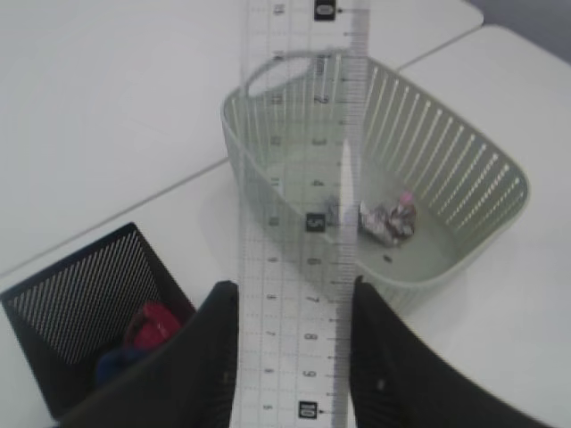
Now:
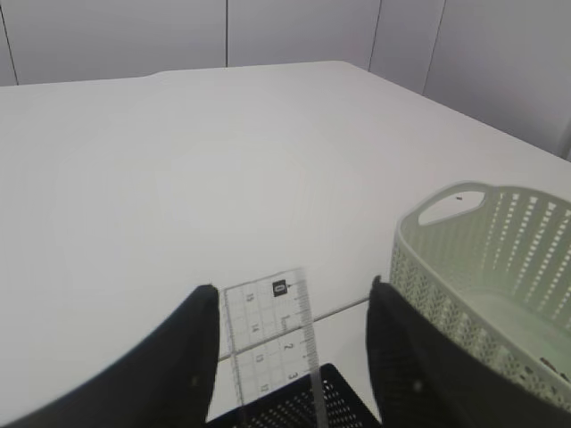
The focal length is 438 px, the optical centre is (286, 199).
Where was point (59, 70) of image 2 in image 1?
out of view
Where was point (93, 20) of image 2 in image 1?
out of view
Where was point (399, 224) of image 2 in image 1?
[222, 103]
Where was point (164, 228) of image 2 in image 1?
[55, 112]
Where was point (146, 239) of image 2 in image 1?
[40, 125]
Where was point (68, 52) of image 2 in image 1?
out of view
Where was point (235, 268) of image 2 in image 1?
[120, 143]
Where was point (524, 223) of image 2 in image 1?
[346, 81]
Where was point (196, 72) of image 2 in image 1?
out of view
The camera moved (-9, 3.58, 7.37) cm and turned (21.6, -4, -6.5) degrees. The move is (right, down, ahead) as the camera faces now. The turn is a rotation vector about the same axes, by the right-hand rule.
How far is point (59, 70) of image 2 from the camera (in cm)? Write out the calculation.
In image 1: out of view, so can't triangulate
Depth ~ 80.5 cm
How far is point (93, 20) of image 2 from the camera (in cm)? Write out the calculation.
In image 1: out of view, so can't triangulate
Depth ~ 78.8 cm
